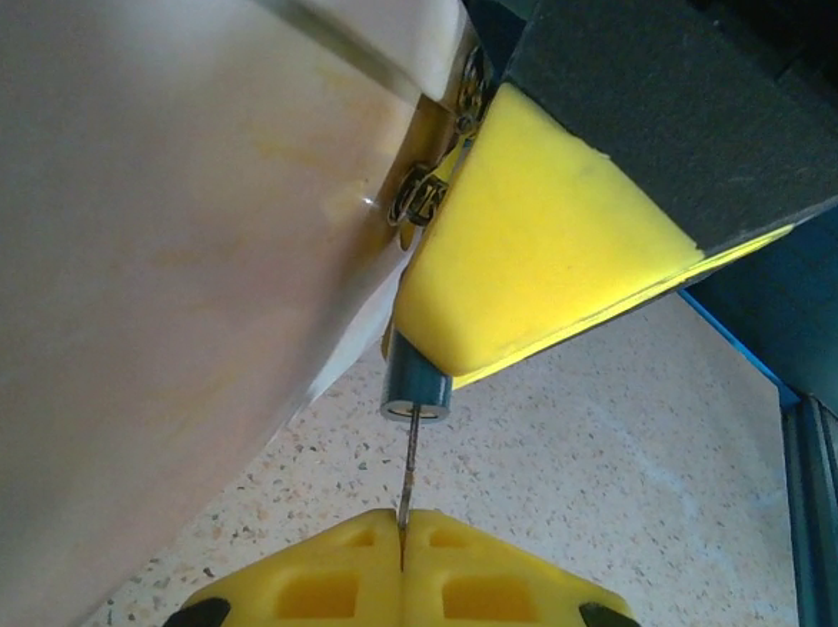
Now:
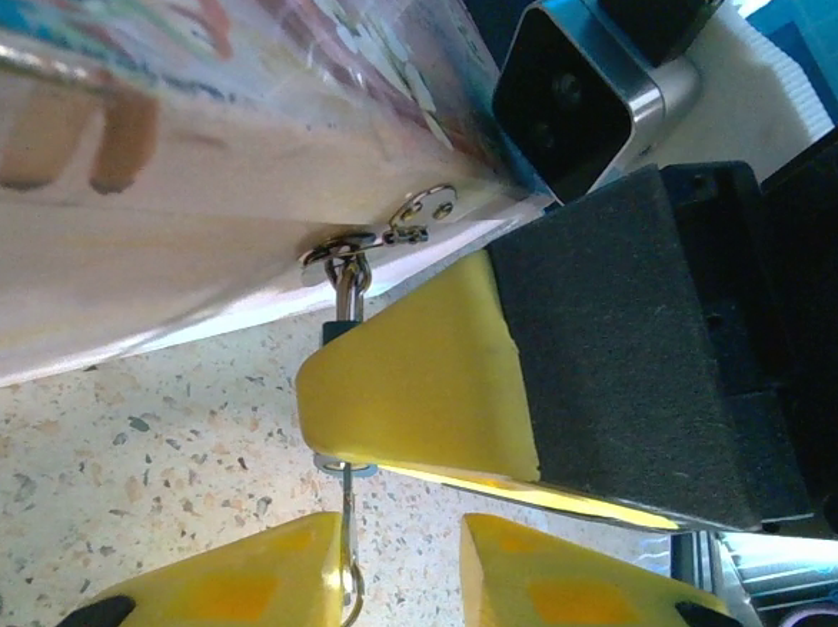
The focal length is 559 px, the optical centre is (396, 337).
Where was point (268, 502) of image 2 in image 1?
hidden
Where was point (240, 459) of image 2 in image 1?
[205, 569]
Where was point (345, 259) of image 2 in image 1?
moved
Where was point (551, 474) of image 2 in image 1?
moved
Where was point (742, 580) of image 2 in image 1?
out of view
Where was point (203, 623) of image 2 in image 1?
on the gripper
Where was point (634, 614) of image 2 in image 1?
on the gripper
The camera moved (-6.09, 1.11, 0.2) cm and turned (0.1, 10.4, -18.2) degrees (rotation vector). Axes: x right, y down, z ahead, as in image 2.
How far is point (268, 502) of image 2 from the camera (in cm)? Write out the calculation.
Match in image 1: hidden, so can't triangulate
Depth ≈ 14.6 cm
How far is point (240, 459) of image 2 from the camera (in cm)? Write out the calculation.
Match in image 1: (205, 569)
Lens distortion: small
Corrected for the turn = (205, 569) rotated by (-0.1, -10.4, 18.2) degrees = (12, 497)
Parallax in x = 12 - 240 = -228 px
Pixels from centre = 12 - 396 = -384 px
Depth = (focal length × move right - pixels from centre × move ahead) / parallax = (559 × (-6.09) - (-384) × 0.2) / (-228) = (-3404.31 - (-76.8)) / (-228) = -3327.51 / (-228) = 14.6 cm
